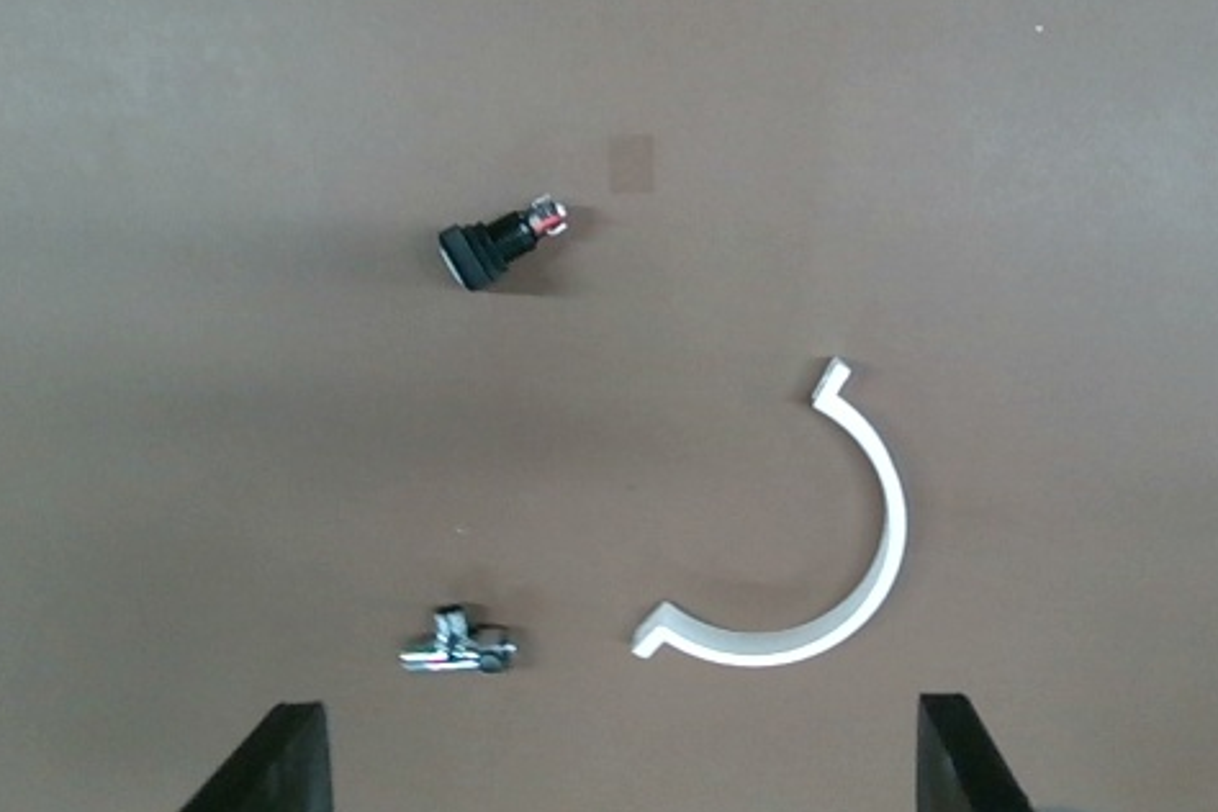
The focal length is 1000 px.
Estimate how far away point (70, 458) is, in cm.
56.7
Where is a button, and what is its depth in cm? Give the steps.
Position in the image: (494, 247)
Edge pixels: (446, 264), (566, 228)
Size in the image = √((566 - 446)² + (264 - 228)²) = 125 px
Physical size ≈ 6.4 cm
Depth = focal length · physical size / size in the image = 1000 · 6.4 / 125 = 51.2 cm
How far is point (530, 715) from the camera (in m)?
0.57
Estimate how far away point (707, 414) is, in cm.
54.0
